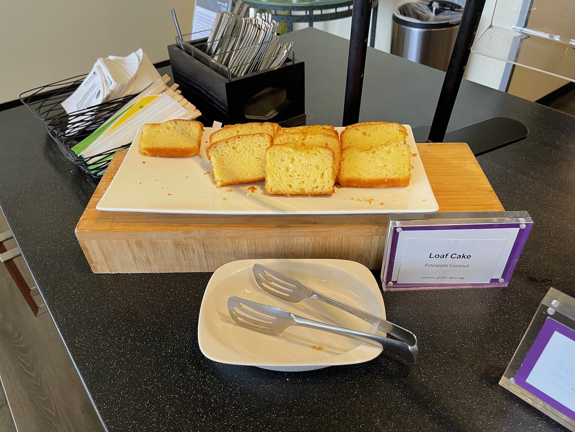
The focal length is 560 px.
Longest dimension, the white rectangular platter vs the white square bowl: which is greater?
Answer: The white rectangular platter.
between the black wire basket and the white rectangular platter which is further from camera
Answer: The black wire basket.
How wide is the black wire basket, so I know how far to open the claw in mm?
Answer: 163 mm.
Give me a length estimate for the purple bordered sign card near <454, 249>. Answer in mm.
Answer: 154 mm.
For the log: distance between the purple bordered sign card near <454, 249> and the white square bowl near <294, 337> in mm?
Answer: 193 mm.
